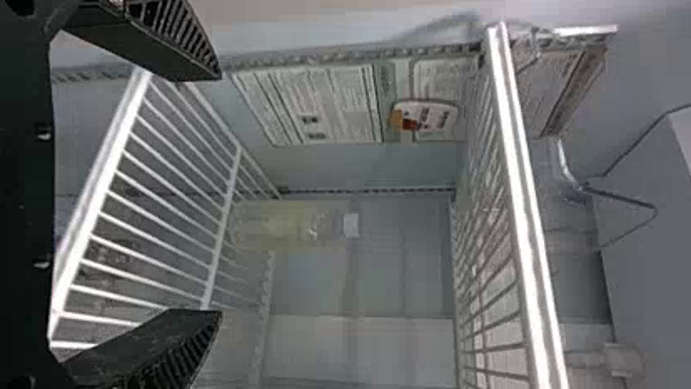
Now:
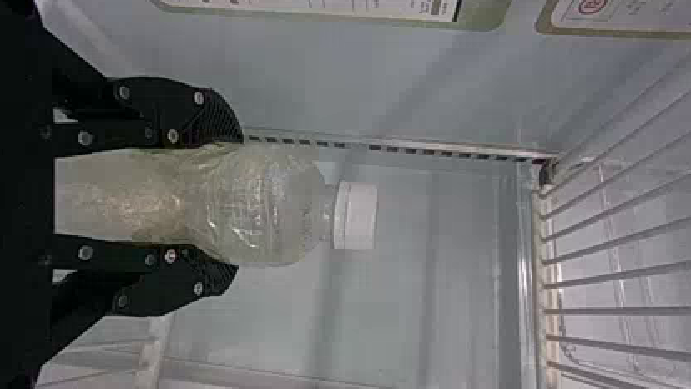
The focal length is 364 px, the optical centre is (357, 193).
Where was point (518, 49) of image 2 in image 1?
[410, 147]
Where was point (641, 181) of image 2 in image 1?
[464, 193]
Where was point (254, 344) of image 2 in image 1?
[314, 295]
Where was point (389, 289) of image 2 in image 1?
[381, 262]
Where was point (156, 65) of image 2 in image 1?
[265, 165]
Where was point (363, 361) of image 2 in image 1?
[370, 299]
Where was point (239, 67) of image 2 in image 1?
[301, 162]
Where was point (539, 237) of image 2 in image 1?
[453, 227]
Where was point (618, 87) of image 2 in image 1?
[457, 155]
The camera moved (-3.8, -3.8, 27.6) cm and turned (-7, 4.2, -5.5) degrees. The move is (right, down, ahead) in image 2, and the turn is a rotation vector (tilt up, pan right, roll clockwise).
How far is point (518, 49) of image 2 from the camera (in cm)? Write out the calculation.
Match in image 1: (410, 147)
Lens distortion: small
Without the rotation = (410, 147) rotated by (7, -4.2, 5.5) degrees = (390, 106)
Disparity in x = 390 - 518 = -128 px
Pixels from centre = 390 - 357 = 33 px
Depth = (focal length × move right - pixels from centre × move ahead) / disparity = (364 × (-3.8) - 33 × 27.6) / (-128) = (-1383.2 - 910.8) / (-128) = -2294 / (-128) = 17.9 cm
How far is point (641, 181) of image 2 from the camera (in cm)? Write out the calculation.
Match in image 1: (464, 193)
Lens distortion: small
Without the rotation = (464, 193) rotated by (7, -4.2, 5.5) degrees = (438, 158)
Disparity in x = 438 - 641 = -203 px
Pixels from centre = 438 - 357 = 81 px
Depth = (focal length × move right - pixels from centre × move ahead) / disparity = (364 × (-3.8) - 81 × 27.6) / (-203) = (-1383.2 - 2235.6) / (-203) = -3618.8 / (-203) = 17.8 cm
